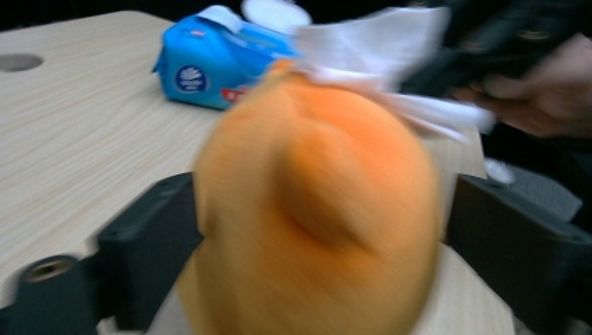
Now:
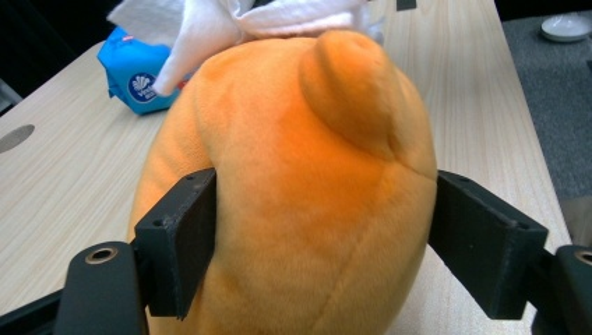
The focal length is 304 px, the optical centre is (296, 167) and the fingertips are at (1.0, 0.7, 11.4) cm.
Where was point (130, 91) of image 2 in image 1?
[175, 77]
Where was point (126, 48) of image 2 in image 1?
[193, 40]
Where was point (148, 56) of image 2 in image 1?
[211, 57]
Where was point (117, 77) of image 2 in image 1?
[171, 60]
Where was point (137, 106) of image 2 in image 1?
[172, 91]
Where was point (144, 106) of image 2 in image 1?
[178, 94]
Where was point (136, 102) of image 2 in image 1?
[173, 87]
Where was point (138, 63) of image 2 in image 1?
[199, 58]
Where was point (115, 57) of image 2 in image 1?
[178, 43]
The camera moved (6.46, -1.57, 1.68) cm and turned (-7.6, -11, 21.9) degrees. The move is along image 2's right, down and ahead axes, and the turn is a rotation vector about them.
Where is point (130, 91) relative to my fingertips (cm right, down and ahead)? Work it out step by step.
Match in image 1: (175, 77)
Lens distortion: small
Corrected for the turn = (175, 77) rotated by (7.6, 11, -21.9) degrees = (203, 80)
Parallax in x = 203 - 130 = 73 px
Pixels from centre = 203 - 296 = -93 px
Depth = (focal length × move right - pixels from centre × move ahead) / parallax = (304 × 6.46 - (-93) × 1.68) / 73 = (1963.84 - (-156.24)) / 73 = 2120.08 / 73 = 29.0 cm
Right of the camera ≈ -15.9 cm
Down from the camera ≈ -7.4 cm
From the fingertips = (right, down, depth) - fingertips = (-15.9, -7.4, 29.0) - (1.0, 0.7, 11.4) = (-16.9, -8.1, 17.6) cm
Between the fingers? no
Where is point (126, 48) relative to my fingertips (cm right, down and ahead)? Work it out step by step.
Match in image 1: (193, 40)
Lens distortion: small
Corrected for the turn = (193, 40) rotated by (7.6, 11, -21.9) degrees = (203, 38)
Parallax in x = 203 - 126 = 77 px
Pixels from centre = 203 - 296 = -93 px
Depth = (focal length × move right - pixels from centre × move ahead) / parallax = (304 × 6.46 - (-93) × 1.68) / 77 = (1963.84 - (-156.24)) / 77 = 2120.08 / 77 = 27.5 cm
Right of the camera ≈ -15.5 cm
Down from the camera ≈ -10.9 cm
From the fingertips = (right, down, depth) - fingertips = (-15.5, -10.9, 27.5) - (1.0, 0.7, 11.4) = (-16.5, -11.6, 16.1) cm
Between the fingers? no
